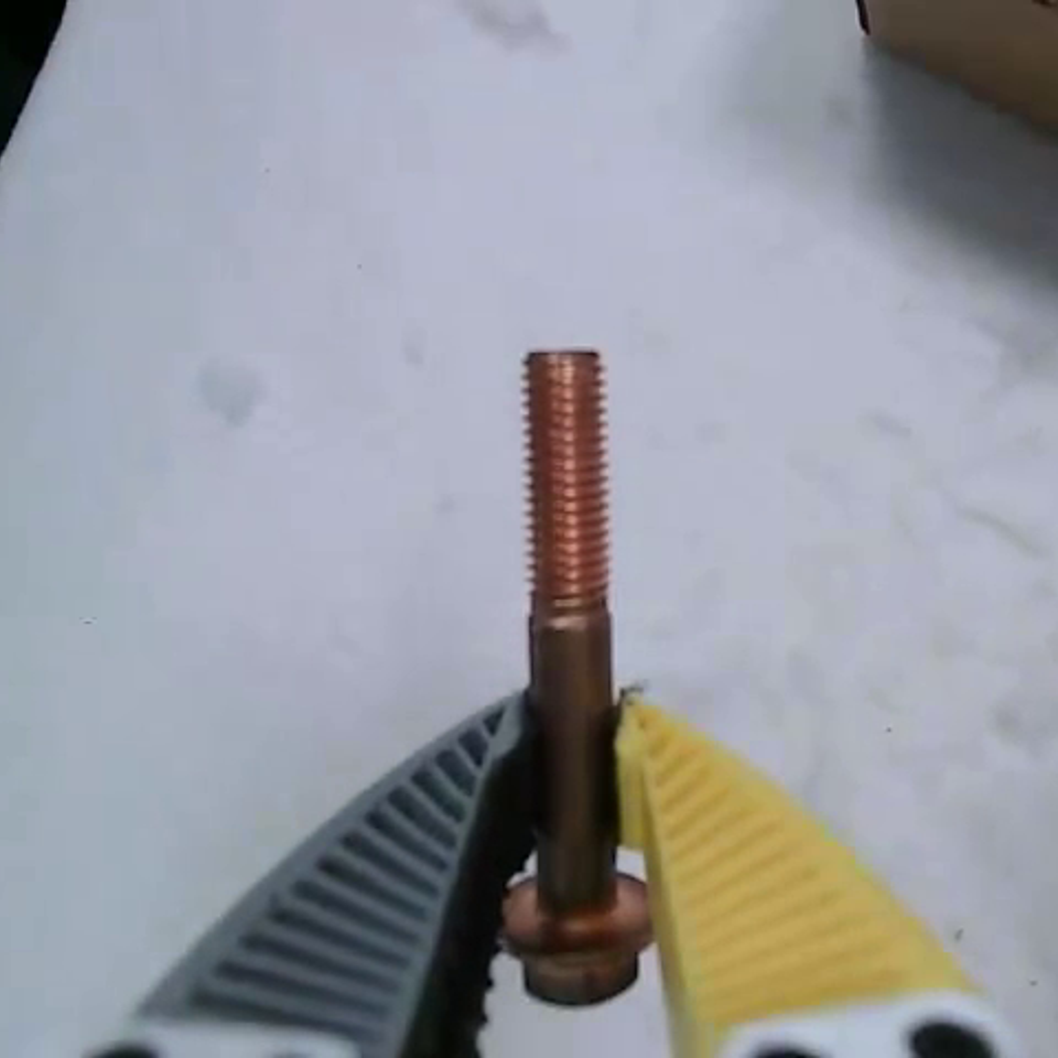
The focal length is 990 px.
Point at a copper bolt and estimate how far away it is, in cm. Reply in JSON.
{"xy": [567, 598], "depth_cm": 11.3}
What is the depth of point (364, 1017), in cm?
7.8
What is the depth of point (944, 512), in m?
0.201
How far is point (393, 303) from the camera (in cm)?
23.8
